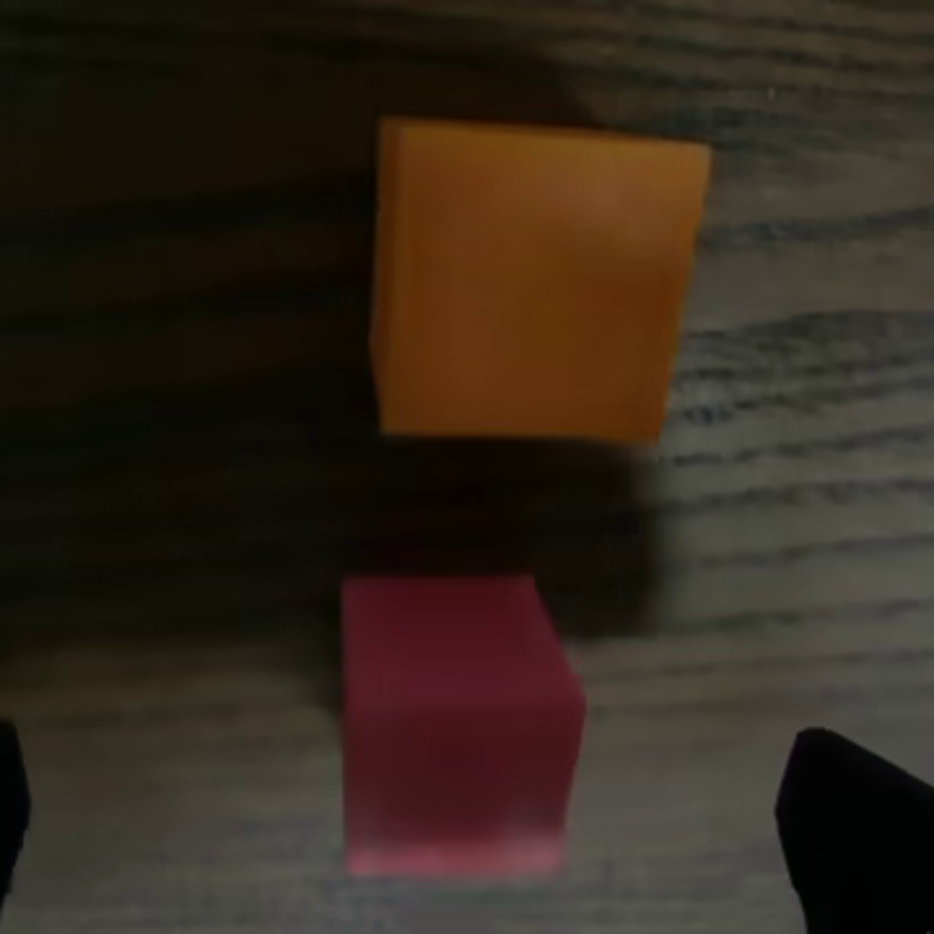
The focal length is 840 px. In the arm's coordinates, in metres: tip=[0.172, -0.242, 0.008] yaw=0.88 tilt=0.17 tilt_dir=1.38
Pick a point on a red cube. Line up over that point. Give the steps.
Red cube: pixel (460, 719)
Going straight down, the gripper lands at: (393, 780)
Offset right in the picture ≈ 0.006 m
Offset up in the picture ≈ 0.013 m
Picture right, in the arm's axes = (cos(yaw), sin(yaw)) = (cos(0.88), sin(0.88)) = (0.637, 0.771)
Picture up, in the arm's axes = (-sin(yaw), cos(yaw)) = (-0.771, 0.637)
Move = offset right × picture right + offset up × picture up = 0.006 × (0.637, 0.771) + 0.013 × (-0.771, 0.637) = (-0.006, 0.013) m
Goal = tip + move = (0.172, -0.242) + (-0.006, 0.013) = (0.166, -0.229) m
Length of the move = √((-0.006)² + 0.013²) = 0.014 m
Lined up before moving (within 0.02 m)? 0.014 < 0.02, so yes
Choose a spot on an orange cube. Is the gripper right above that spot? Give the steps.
Orange cube: pixel (540, 278)
Going straight down, the gripper lands at: (393, 780)
Offset right in the picture ≈ 0.013 m
Offset up in the picture ≈ 0.058 m
Picture right, in the arm's axes = (cos(yaw), sin(yaw)) = (cos(0.88), sin(0.88)) = (0.637, 0.771)
Picture up, in the arm's axes = (-sin(yaw), cos(yaw)) = (-0.771, 0.637)
Move = offset right × picture right + offset up × picture up = 0.013 × (0.637, 0.771) + 0.058 × (-0.771, 0.637) = (-0.036, 0.047) m
Goal = tip + move = (0.172, -0.242) + (-0.036, 0.047) = (0.136, -0.195) m
Length of the move = √((-0.036)² + 0.047²) = 0.059 m
Lined up (within 0.02 m)? 0.059 ≥ 0.02, so no
